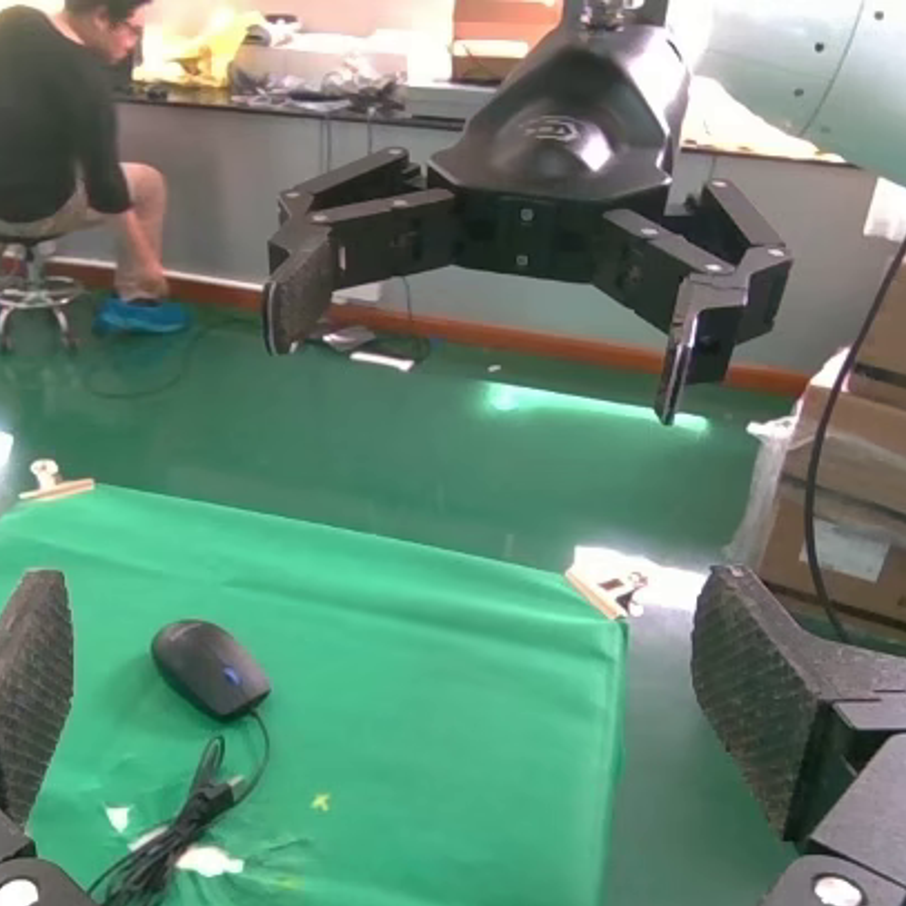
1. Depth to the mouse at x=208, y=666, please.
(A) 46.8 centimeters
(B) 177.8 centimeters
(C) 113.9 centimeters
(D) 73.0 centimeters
D
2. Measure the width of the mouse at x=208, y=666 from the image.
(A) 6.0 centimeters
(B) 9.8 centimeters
A
